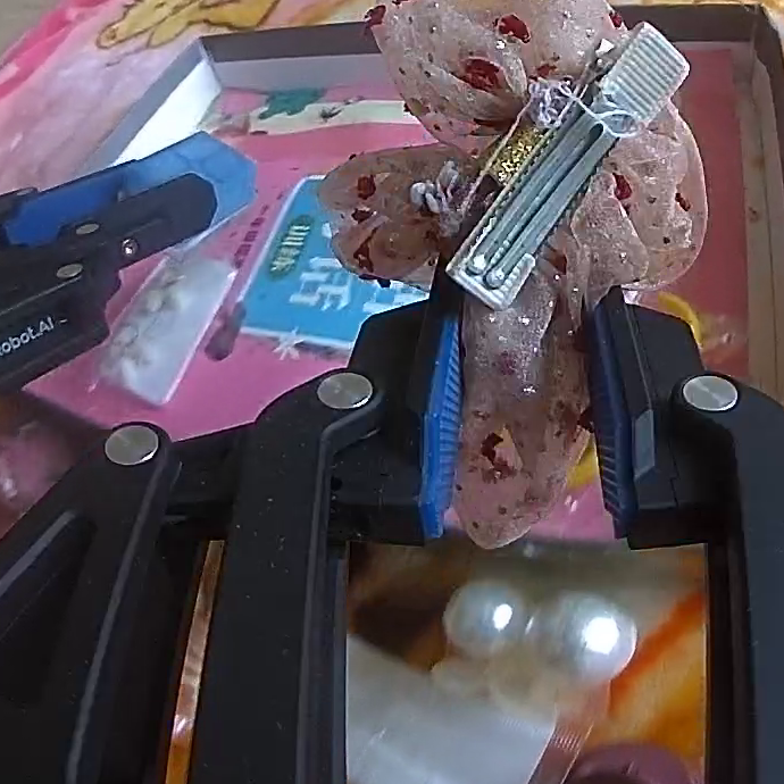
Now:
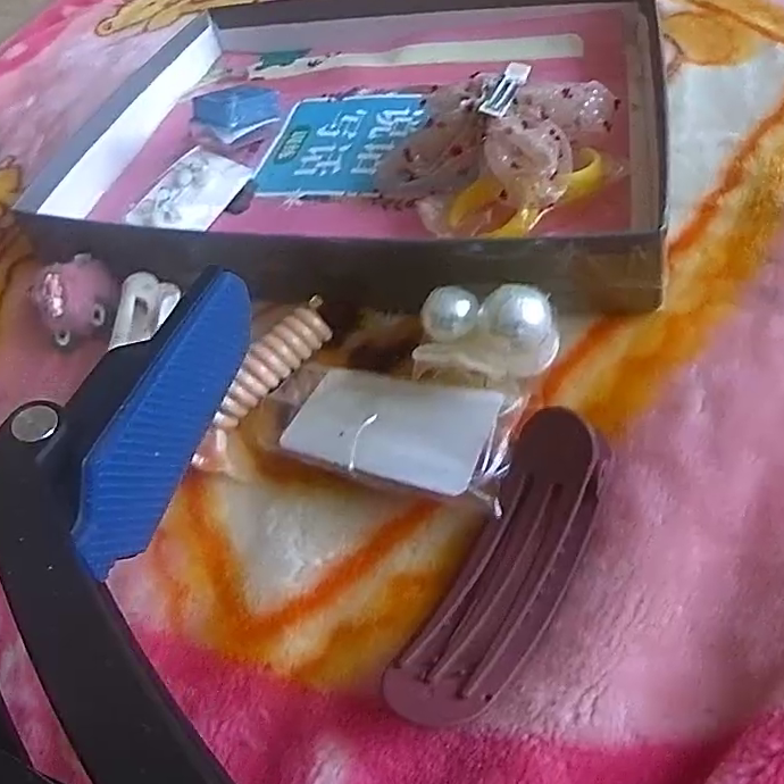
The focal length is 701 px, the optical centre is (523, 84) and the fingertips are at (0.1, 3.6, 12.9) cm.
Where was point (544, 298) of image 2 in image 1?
[615, 611]
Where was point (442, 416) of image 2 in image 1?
[473, 742]
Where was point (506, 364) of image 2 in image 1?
[559, 691]
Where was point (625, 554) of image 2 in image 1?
out of view
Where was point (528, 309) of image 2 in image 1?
[593, 631]
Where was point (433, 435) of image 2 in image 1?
[461, 767]
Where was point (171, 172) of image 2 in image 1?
[140, 290]
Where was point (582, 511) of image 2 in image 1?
out of view
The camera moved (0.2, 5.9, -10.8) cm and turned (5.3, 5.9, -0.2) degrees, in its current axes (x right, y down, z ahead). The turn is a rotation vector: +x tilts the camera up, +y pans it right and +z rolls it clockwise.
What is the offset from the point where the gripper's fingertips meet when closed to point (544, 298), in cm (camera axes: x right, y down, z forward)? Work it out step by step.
Match in image 1: (615, 611)
Lens distortion: too large to triangulate
Depth ≈ 21.7 cm
Right of the camera ≈ 0.7 cm
Down from the camera ≈ 6.8 cm
From the fingertips = (right, down, depth) - fingertips = (0.7, 6.8, 21.7) - (0.1, 3.6, 12.9) = (0.6, 3.2, 8.8) cm
If I closed now, would that point be between the fingertips? no
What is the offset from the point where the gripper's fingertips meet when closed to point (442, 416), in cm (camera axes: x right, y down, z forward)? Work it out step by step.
Match in image 1: (473, 742)
Lens distortion: too large to triangulate
Depth ≈ 19.9 cm
Right of the camera ≈ -2.5 cm
Down from the camera ≈ 10.3 cm
From the fingertips = (right, down, depth) - fingertips = (-2.5, 10.3, 19.9) - (0.1, 3.6, 12.9) = (-2.6, 6.7, 7.0) cm
If I closed now, would that point be between the fingertips? no
